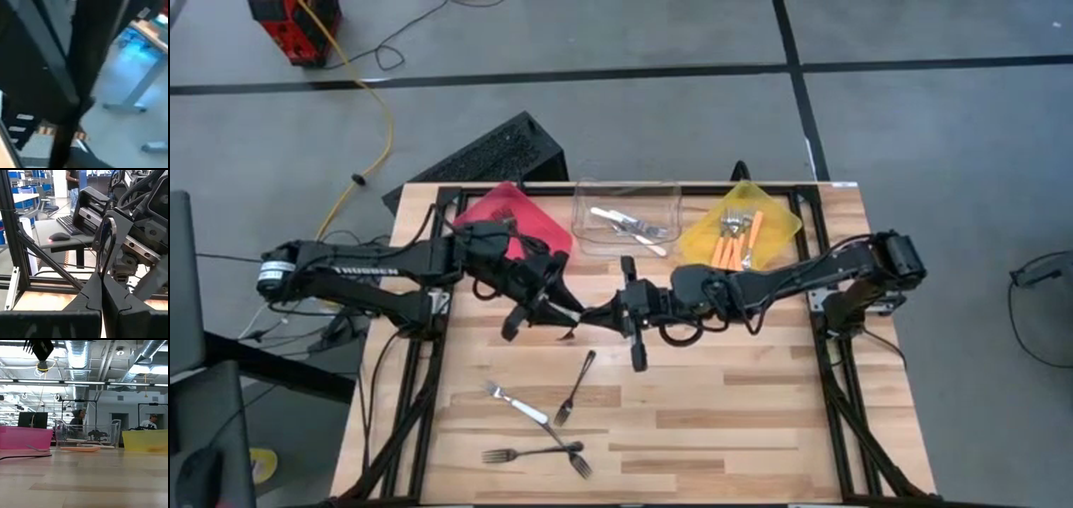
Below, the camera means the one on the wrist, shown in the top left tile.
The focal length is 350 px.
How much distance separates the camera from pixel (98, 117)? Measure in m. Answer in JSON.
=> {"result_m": 3.174}
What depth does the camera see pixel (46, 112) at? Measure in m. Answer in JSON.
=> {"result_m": 0.109}
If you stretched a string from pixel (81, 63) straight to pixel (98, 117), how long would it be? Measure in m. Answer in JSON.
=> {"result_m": 3.081}
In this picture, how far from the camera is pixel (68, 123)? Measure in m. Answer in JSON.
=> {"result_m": 0.108}
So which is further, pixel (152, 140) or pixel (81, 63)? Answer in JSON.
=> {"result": "pixel (152, 140)"}
